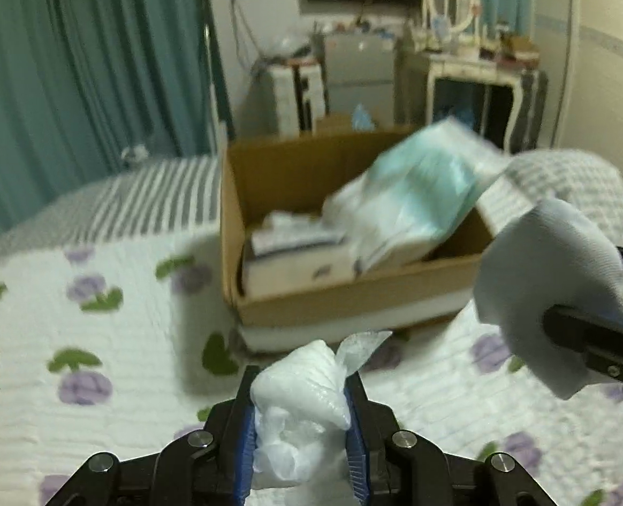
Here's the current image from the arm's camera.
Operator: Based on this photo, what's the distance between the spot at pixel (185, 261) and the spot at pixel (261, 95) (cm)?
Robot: 186.5 centimeters
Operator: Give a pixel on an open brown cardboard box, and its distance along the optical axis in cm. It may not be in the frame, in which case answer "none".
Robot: (281, 191), 37.2 centimeters
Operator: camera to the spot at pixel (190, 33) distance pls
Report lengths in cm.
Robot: 160.8 centimeters
